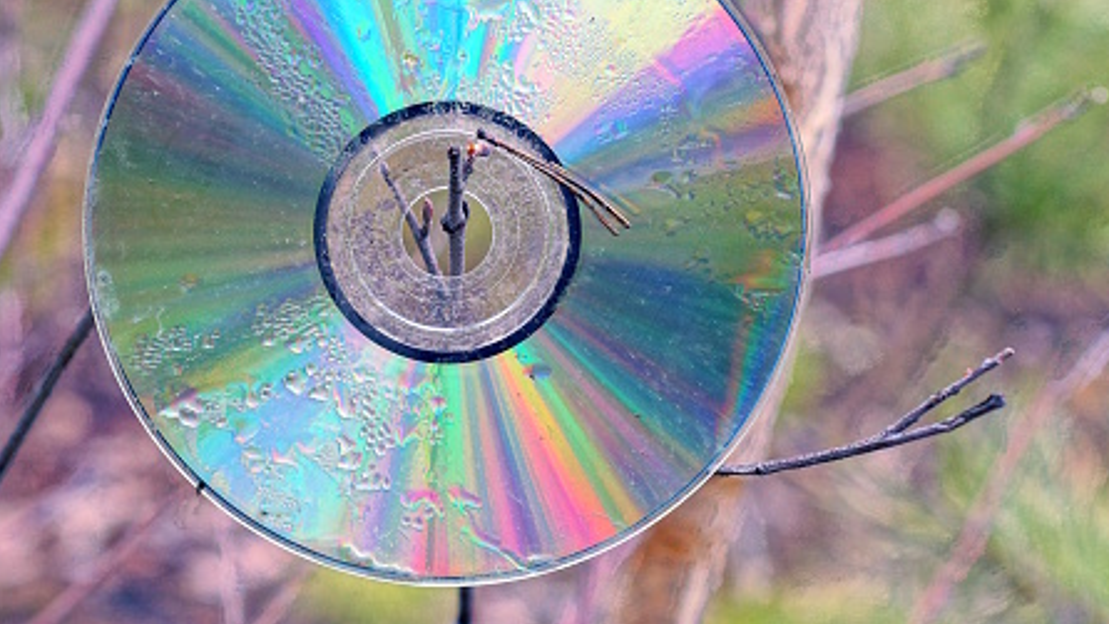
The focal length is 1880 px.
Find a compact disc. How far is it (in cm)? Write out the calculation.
Position in the image: (364, 167)
Endpoints: (85, 237), (801, 217)
Apparent span = √((801 - 85)² + (237 - 217)²) = 716 px
Physical span ≈ 12.0 cm
Depth = focal length × physical span / apparent span = 1880 × 12.0 / 716 = 31.5 cm
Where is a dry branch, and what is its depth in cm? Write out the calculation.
Position in the image: (893, 428)
Endpoints: (717, 473), (1013, 354)
Apparent span = √((1013 - 717)² + (473 - 354)²) = 319 px
Physical span ≈ 5.2 cm
Depth = focal length × physical span / apparent span = 1880 × 5.2 / 319 = 30.6 cm
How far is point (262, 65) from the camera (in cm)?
31.6
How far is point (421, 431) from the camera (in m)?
0.313
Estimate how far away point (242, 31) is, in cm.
31.5
